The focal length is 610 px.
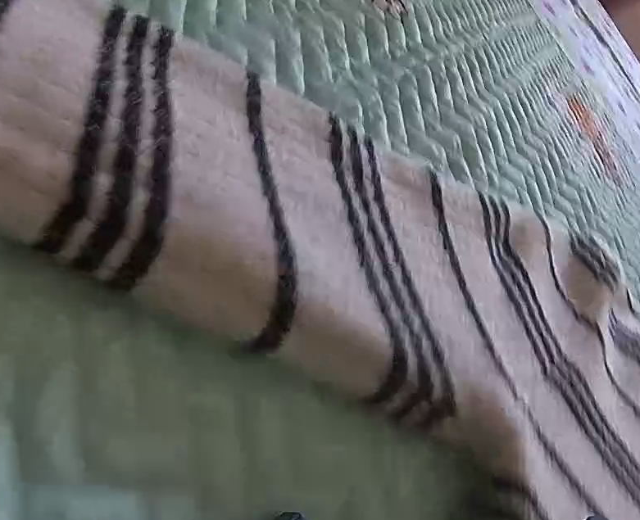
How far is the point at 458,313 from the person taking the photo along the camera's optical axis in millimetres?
209

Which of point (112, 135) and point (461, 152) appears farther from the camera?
point (461, 152)

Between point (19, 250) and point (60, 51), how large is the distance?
5.6 cm

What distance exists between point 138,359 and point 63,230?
0.114 ft

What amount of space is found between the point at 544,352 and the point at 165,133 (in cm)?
16.9

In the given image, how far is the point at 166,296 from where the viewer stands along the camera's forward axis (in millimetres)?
148

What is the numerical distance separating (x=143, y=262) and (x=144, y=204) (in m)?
0.014

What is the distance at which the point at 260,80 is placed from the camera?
0.677 ft

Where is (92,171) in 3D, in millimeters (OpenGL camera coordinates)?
(-54, 22, -137)

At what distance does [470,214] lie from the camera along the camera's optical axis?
0.253 m

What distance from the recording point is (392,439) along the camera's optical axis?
177 mm

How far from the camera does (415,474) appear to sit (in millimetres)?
176

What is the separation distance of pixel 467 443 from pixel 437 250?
0.231 feet

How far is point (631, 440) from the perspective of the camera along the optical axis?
259 millimetres

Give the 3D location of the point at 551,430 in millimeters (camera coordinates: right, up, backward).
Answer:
(86, -63, -210)

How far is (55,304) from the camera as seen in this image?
0.427ft

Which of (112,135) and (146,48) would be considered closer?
(112,135)

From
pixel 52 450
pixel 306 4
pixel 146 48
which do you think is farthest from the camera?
pixel 306 4

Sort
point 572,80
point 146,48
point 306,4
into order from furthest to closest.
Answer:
point 572,80 → point 306,4 → point 146,48

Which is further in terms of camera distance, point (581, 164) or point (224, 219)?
point (581, 164)

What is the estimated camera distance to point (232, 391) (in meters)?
0.150

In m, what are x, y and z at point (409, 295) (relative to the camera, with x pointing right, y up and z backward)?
(0.029, -0.011, -0.195)

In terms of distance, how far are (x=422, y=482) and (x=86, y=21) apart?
0.172m
